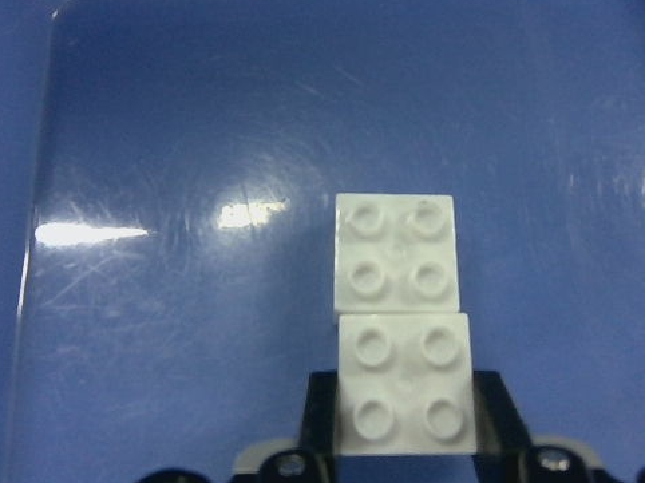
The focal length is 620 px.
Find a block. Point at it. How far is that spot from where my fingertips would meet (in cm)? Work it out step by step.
Where the fingertips would meet: pixel (405, 414), depth ~ 16.0 cm
Block: pixel (404, 365), depth ~ 14.6 cm
Ahead = object depth - fingertip depth = 14.6 - 16.0 = -1.4 cm
Right of the fingertips ~ -0.1 cm
Down from the fingertips ~ -1.7 cm
Distance = sqrt(ahead**2 + right**2 + down**2) = sqrt((-1.4)**2 + (-0.1)**2 + (-1.7)**2) = 2.2 cm
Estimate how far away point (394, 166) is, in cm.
19.3
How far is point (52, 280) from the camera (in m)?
0.173
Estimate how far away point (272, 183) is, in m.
0.188
